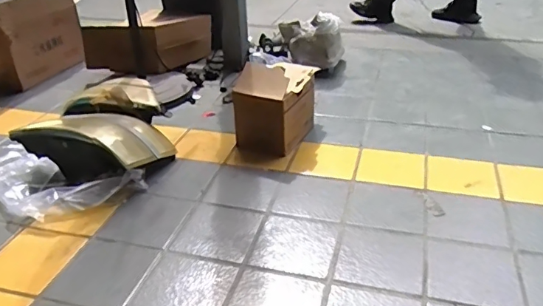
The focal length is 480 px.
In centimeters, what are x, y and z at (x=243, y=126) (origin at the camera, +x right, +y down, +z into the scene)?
(-9.0, -8.5, 151.3)

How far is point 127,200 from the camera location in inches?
52.11

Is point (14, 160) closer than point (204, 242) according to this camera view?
No

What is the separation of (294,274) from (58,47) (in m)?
1.56

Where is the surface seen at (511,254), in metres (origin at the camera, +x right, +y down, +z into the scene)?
(0.570, 0.241, 1.132)

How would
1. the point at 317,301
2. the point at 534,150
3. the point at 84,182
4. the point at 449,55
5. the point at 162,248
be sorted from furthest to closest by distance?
the point at 449,55 → the point at 534,150 → the point at 84,182 → the point at 162,248 → the point at 317,301

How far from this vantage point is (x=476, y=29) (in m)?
2.65

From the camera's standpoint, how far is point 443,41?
2.29 m

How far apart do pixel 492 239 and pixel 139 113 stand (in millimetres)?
1074

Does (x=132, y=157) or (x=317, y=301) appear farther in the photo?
(x=132, y=157)

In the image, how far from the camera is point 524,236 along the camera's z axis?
1180mm

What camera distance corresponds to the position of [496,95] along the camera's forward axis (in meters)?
1.82

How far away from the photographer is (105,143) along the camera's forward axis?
135.0 cm

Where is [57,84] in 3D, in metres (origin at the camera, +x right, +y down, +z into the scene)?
(-0.892, -0.285, 1.993)

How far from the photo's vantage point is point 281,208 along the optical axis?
4.272 ft

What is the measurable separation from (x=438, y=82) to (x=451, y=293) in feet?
3.69

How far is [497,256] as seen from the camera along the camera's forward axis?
113.0 centimetres

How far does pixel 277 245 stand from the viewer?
116.7cm

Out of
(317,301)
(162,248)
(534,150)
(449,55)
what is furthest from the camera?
(449,55)

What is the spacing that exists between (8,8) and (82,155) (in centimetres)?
88.9

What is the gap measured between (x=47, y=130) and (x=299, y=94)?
757 mm

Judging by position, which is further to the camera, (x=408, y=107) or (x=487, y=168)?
(x=408, y=107)

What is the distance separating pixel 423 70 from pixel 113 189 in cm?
138.8
